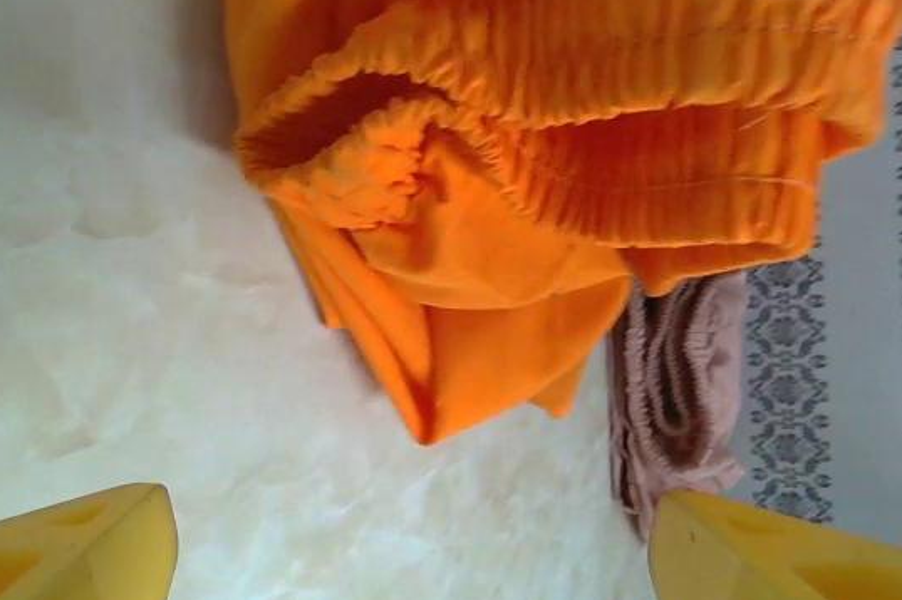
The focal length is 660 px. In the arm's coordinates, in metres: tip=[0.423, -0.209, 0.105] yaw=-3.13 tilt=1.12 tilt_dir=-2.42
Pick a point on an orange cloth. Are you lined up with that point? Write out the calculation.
Orange cloth: at (525, 86)
Going straight down, the gripper lands at: (87, 478)
Gap right in the picture ≈ 0.037 m
Gap up in the picture ≈ 0.082 m
Picture right, in the arm's axes = (cos(yaw), sin(yaw)) = (cos(-3.13), sin(-3.13)) = (-1.000, -0.012)
Picture up, in the arm's axes = (-sin(yaw), cos(yaw)) = (0.012, -1.000)
Move = gap right × picture right + gap up × picture up = 0.037 × (-1.000, -0.012) + 0.082 × (0.012, -1.000) = (-0.036, -0.082) m
Target = tip + move = (0.423, -0.209) + (-0.036, -0.082) = (0.387, -0.291) m
Length of the move = √((-0.036)² + (-0.082)²) = 0.090 m
Lined up (within 0.02 m)? 0.090 ≥ 0.02, so no
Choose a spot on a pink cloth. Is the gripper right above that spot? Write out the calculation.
Pink cloth: at (674, 342)
Going straight down, the gripper lands at: (87, 478)
Gap right in the picture ≈ 0.355 m
Gap up in the picture ≈ 0.052 m
Picture right, in the arm's axes = (cos(yaw), sin(yaw)) = (cos(-3.13), sin(-3.13)) = (-1.000, -0.012)
Picture up, in the arm's axes = (-sin(yaw), cos(yaw)) = (0.012, -1.000)
Move = gap right × picture right + gap up × picture up = 0.355 × (-1.000, -0.012) + 0.052 × (0.012, -1.000) = (-0.354, -0.056) m
Target = tip + move = (0.423, -0.209) + (-0.354, -0.056) = (0.069, -0.265) m
Length of the move = √((-0.354)² + (-0.056)²) = 0.358 m
Lined up (within 0.02 m)? 0.358 ≥ 0.02, so no
